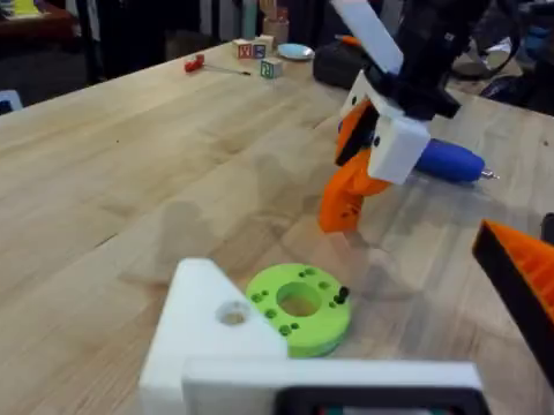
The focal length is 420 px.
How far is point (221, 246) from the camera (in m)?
0.42
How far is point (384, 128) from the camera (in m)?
0.36
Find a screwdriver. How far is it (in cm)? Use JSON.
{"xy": [196, 63], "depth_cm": 81.8}
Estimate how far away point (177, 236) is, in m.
0.43
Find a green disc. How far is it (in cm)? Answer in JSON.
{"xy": [293, 288], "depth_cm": 36.8}
